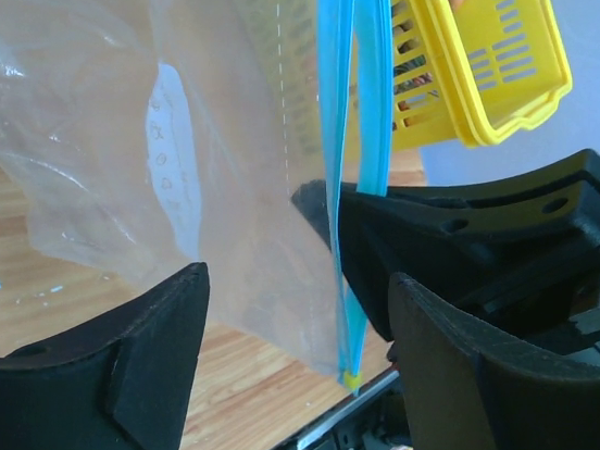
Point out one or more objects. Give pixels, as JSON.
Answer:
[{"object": "clear crinkly plastic bag", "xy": [86, 125]}]

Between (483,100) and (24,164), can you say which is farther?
(483,100)

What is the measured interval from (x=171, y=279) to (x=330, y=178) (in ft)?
0.27

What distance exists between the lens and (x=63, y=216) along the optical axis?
33.7cm

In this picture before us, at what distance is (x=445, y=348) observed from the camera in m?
0.09

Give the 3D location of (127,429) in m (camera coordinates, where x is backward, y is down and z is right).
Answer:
(-0.083, 0.041, -0.034)

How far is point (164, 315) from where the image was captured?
104 millimetres

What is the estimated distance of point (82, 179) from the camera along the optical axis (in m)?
0.34

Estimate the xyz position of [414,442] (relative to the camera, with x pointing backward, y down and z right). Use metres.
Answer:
(-0.113, 0.059, 0.031)

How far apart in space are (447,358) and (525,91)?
1.864 feet

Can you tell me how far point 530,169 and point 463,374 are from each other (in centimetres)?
69.4

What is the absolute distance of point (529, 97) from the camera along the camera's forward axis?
53.4 centimetres

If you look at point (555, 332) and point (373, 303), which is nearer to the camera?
point (555, 332)

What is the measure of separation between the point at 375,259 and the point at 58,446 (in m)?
0.14

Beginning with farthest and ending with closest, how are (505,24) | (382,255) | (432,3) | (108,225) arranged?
1. (505,24)
2. (108,225)
3. (432,3)
4. (382,255)

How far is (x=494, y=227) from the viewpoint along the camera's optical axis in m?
0.14

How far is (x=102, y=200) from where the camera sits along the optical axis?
0.35 meters

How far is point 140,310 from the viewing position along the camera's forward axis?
10.2cm
